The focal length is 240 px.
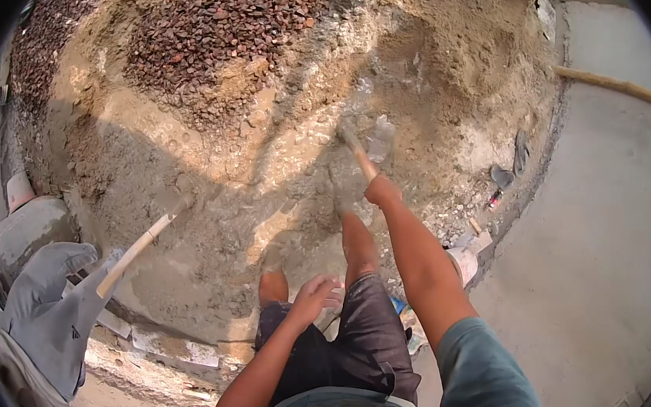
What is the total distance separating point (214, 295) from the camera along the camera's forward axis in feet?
3.55

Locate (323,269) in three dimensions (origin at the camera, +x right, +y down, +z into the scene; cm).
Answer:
(-1.1, 31.2, 111.2)

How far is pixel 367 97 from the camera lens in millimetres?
939

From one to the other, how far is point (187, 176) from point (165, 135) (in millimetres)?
208

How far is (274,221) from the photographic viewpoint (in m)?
1.00

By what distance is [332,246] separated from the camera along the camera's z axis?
108.3 centimetres

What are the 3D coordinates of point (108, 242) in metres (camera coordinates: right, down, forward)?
(-1.170, 0.180, 0.891)

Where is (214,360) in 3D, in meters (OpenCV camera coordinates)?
(-0.751, 1.024, 1.223)

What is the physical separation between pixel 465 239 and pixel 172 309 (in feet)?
5.59

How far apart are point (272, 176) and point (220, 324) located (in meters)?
0.92

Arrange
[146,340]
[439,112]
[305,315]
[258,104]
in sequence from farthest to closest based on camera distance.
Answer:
[146,340], [439,112], [258,104], [305,315]

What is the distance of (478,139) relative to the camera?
0.88 metres

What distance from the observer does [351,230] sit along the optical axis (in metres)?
0.78

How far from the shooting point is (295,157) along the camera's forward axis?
3.049ft

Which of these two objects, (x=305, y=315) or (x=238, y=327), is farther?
(x=238, y=327)

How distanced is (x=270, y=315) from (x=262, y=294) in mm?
156

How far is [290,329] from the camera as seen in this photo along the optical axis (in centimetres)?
37.9

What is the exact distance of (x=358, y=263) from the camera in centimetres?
64.1

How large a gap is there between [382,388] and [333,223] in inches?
27.29

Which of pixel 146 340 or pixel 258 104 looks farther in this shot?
pixel 146 340

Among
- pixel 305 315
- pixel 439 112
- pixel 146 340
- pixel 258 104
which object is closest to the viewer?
pixel 305 315

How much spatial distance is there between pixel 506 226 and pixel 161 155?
1768 mm

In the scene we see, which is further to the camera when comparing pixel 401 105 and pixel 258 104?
pixel 401 105
